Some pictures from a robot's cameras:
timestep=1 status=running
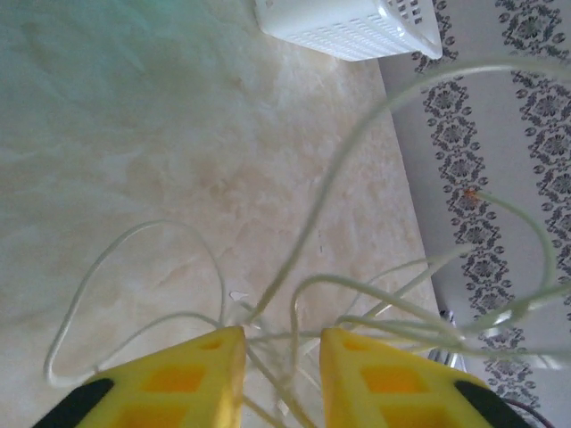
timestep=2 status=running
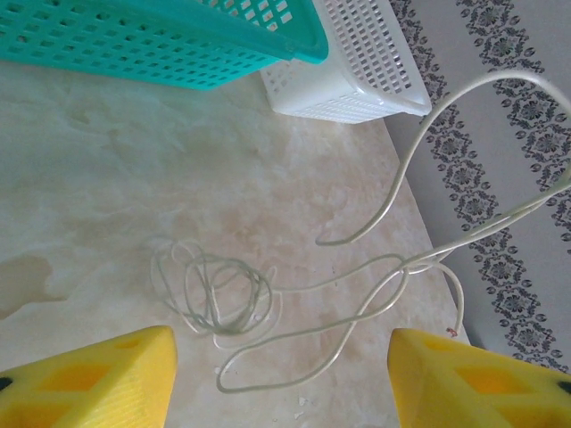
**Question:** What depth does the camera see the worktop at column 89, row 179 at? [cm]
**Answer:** 20.9 centimetres.

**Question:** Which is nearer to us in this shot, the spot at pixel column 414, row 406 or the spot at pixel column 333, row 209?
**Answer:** The spot at pixel column 414, row 406.

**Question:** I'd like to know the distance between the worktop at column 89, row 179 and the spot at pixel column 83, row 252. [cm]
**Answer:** 4.6 centimetres.

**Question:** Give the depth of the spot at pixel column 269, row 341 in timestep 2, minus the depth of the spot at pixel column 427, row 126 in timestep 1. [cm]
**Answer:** -34.7 centimetres.

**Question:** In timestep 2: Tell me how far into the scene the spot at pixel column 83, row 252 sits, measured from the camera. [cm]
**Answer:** 19.3 centimetres.

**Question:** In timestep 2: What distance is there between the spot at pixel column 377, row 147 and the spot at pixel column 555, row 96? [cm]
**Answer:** 28.1 centimetres.

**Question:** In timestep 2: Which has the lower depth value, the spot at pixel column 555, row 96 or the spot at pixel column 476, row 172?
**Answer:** The spot at pixel column 555, row 96.

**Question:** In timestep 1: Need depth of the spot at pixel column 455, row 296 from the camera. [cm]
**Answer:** 63.3 centimetres.

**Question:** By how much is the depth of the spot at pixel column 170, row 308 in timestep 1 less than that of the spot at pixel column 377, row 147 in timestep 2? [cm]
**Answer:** 39.2 centimetres.

